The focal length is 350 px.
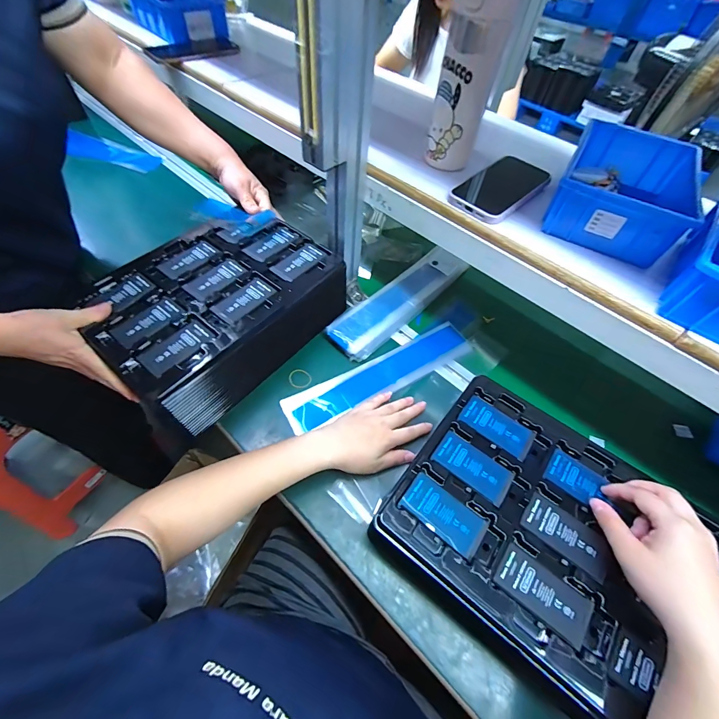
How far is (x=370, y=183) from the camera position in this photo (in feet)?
1.622

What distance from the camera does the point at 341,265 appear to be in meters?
0.547

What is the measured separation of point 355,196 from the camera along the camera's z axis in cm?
49.7

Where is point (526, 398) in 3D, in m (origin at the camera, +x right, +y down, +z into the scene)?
(0.269, 0.063, 0.562)

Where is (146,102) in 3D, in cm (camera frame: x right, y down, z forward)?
(-33.0, -39.8, 54.2)

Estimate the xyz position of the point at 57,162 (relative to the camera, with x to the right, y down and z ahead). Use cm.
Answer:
(-45.8, -29.9, 53.2)

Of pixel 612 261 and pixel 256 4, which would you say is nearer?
pixel 612 261

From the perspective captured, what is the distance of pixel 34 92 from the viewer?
457 millimetres

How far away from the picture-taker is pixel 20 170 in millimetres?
481

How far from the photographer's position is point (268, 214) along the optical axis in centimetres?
56.1

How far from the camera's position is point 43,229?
54.9cm

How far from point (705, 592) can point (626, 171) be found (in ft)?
1.605

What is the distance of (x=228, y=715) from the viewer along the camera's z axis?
0.198 meters

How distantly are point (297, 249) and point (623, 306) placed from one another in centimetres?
43.2

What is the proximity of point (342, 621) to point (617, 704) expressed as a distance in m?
0.320

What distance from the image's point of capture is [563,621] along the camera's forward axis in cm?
31.3

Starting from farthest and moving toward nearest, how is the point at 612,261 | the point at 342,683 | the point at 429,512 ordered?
the point at 612,261 > the point at 429,512 > the point at 342,683

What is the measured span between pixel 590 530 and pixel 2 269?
2.764 ft

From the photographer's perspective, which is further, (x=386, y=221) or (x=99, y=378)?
(x=386, y=221)

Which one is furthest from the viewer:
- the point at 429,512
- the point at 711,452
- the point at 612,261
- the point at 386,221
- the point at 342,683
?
the point at 386,221

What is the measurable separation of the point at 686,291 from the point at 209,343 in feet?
1.654

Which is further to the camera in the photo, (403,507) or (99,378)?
(99,378)

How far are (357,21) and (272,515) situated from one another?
81.0cm
